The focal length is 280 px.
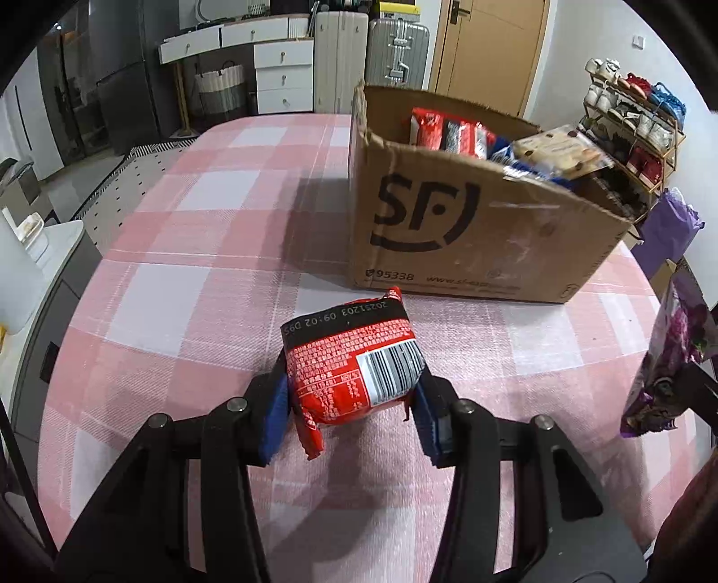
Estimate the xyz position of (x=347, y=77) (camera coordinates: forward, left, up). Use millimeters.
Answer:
(1778, 41, 1658)

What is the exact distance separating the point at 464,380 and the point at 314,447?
12.9 centimetres

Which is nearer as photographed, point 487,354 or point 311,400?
point 311,400

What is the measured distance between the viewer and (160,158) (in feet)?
5.09

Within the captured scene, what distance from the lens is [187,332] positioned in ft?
0.60

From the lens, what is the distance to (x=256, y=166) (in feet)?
1.13

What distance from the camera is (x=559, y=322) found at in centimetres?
21.4

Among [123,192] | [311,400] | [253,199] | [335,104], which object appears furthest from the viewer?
[335,104]

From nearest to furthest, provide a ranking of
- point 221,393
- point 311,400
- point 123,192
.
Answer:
point 311,400 → point 221,393 → point 123,192

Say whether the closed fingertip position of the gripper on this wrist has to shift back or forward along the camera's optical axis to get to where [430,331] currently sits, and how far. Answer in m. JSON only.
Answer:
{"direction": "forward", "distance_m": 0.071}

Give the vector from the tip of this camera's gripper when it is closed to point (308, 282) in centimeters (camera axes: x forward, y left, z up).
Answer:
(9.2, 3.6, 3.5)

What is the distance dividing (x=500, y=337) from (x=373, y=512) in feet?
0.54

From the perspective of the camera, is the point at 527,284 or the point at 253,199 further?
the point at 253,199

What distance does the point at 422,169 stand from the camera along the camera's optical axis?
12.5 centimetres

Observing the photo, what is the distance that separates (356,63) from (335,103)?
406 mm

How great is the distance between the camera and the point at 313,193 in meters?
0.30

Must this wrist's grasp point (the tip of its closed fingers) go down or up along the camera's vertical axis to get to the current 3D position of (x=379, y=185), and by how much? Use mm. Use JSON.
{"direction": "up", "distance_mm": 85}

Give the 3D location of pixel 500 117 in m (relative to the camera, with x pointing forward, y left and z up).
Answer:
(0.244, -0.171, 0.192)

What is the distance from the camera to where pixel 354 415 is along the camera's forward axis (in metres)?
0.09

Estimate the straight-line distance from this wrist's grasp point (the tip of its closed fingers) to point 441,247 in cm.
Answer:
8.8

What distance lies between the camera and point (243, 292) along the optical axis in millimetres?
211

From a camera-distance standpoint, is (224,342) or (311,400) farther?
(224,342)

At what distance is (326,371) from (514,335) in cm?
18.4

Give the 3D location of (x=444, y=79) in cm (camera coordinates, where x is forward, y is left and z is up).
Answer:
(237.6, -103.9, 230.4)

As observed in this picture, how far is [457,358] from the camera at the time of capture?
0.618ft

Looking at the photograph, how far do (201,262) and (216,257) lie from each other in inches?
0.60

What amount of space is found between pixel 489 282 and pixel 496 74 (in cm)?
358.8
